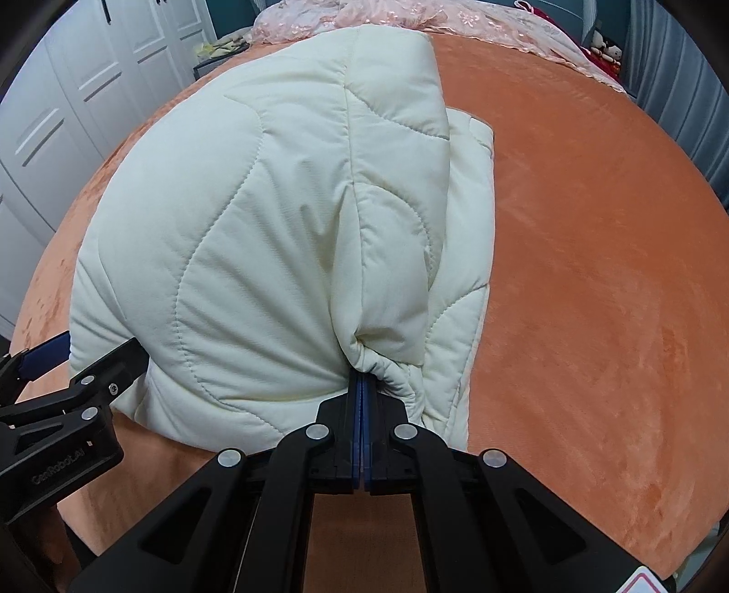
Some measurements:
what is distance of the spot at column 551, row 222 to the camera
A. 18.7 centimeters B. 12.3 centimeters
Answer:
A. 18.7 centimeters
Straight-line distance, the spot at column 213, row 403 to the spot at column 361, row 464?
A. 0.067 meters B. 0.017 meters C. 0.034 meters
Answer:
A. 0.067 meters
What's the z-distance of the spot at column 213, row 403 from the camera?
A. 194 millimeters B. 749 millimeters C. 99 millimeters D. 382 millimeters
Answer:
C. 99 millimeters
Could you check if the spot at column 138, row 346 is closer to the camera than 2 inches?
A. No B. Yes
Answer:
A. No
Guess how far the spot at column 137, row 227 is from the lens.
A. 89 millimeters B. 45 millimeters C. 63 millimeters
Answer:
A. 89 millimeters
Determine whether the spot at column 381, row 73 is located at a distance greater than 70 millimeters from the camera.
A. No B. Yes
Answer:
B. Yes
